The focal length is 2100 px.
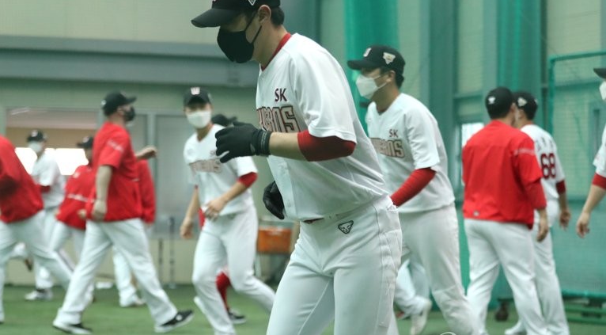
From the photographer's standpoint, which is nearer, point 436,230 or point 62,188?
point 436,230

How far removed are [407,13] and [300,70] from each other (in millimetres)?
17437

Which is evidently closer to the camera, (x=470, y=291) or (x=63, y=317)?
(x=470, y=291)

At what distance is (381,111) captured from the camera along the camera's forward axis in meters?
13.4

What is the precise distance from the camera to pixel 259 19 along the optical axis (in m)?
8.28

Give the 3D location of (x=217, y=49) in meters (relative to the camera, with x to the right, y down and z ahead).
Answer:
(-1.47, -2.02, 36.02)

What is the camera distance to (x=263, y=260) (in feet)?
121

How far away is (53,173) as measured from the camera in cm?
3067

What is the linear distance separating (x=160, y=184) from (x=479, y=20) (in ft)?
40.8

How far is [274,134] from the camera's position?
25.3ft

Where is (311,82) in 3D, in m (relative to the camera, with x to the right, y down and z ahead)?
(0.03, -0.31, 7.78)

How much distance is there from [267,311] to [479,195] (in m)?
2.99

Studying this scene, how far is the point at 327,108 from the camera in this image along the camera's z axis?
7.62 metres

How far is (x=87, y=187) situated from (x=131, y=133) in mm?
8705

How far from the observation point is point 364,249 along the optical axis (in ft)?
27.0

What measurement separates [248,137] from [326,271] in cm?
90

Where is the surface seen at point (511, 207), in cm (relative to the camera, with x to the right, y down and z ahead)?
(154, 30, 1549)

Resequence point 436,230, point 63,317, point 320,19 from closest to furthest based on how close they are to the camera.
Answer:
point 436,230 → point 63,317 → point 320,19

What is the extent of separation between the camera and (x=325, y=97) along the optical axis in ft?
25.1

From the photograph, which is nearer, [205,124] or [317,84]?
[317,84]

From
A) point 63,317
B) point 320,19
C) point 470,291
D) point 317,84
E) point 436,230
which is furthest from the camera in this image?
point 320,19

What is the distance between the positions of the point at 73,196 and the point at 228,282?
1025 cm

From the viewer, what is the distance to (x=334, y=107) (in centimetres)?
765
